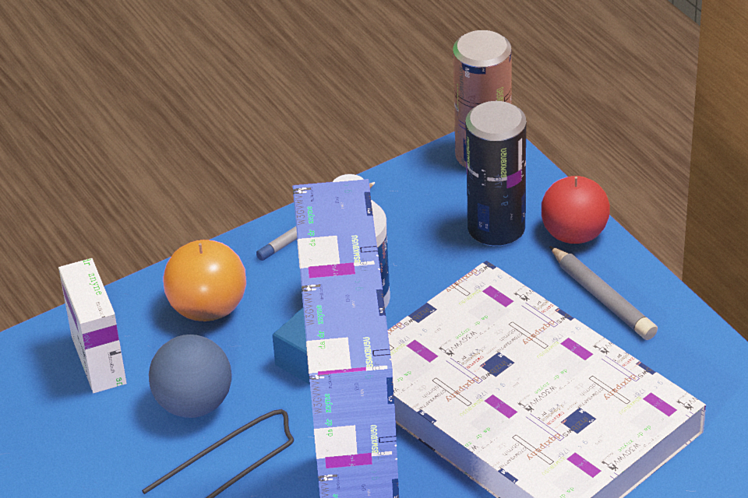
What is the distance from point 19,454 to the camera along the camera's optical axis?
1866 millimetres

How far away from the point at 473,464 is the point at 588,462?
0.095 meters

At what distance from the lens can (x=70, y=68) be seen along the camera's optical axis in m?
3.468

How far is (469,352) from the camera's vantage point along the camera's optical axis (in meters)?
1.884

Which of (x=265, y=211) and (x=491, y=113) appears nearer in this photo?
(x=491, y=113)

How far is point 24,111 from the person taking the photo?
339.3 cm

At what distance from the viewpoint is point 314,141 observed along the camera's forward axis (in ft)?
10.871

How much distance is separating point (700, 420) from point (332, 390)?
17.55 inches

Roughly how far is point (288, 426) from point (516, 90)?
1.584 metres

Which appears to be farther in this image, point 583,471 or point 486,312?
point 486,312

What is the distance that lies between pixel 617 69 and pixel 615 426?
5.433ft

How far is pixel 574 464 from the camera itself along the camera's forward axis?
5.861 feet

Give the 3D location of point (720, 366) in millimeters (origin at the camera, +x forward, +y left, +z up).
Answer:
(1907, -296, -100)

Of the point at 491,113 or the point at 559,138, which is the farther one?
the point at 559,138

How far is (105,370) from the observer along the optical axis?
1901 mm

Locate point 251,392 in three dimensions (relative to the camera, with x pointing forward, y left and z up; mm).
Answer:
(1907, 105, -123)

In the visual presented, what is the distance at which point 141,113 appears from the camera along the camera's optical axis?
3.379m

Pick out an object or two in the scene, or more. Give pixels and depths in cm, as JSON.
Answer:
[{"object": "marker", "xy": [605, 294], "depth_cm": 195.7}, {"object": "ball", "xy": [190, 376], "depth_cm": 184.1}]
